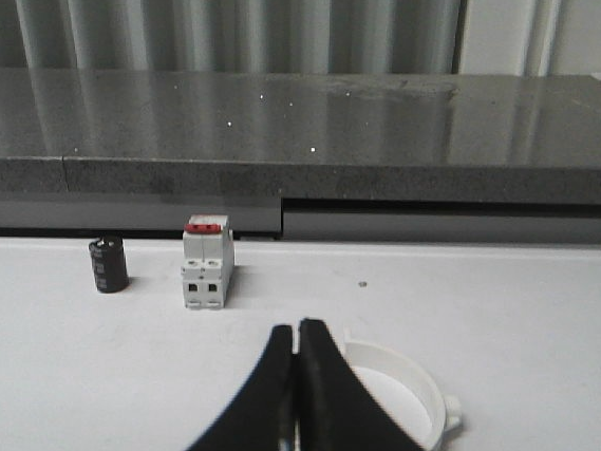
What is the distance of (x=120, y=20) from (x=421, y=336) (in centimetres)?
91.2

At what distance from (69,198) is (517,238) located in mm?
508

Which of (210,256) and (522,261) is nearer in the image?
(210,256)

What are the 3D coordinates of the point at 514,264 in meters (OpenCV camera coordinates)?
(0.226, 0.041, 0.554)

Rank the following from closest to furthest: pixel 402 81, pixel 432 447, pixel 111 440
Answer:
1. pixel 432 447
2. pixel 111 440
3. pixel 402 81

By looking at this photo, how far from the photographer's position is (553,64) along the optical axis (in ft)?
3.575

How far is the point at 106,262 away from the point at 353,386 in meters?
0.440

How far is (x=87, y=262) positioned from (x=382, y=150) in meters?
0.344

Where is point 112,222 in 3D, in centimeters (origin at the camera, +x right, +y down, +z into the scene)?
(-21.5, -0.4, 59.7)

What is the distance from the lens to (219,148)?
59.1cm

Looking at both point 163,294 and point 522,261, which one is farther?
point 522,261

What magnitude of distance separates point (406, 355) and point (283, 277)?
157mm

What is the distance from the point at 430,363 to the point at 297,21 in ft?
2.683

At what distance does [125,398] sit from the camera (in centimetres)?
37.3

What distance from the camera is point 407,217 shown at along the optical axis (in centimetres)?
59.0

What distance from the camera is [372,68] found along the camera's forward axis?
1.060 metres

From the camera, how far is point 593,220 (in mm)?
588

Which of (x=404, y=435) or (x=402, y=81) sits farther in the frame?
(x=402, y=81)

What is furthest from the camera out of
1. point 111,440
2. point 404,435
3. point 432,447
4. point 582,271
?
point 582,271

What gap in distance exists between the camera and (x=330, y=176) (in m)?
0.549

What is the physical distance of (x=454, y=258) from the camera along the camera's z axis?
0.565 meters

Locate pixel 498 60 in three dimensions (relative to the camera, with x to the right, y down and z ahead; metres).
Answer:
(0.407, -0.340, 1.079)

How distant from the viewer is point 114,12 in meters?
1.041
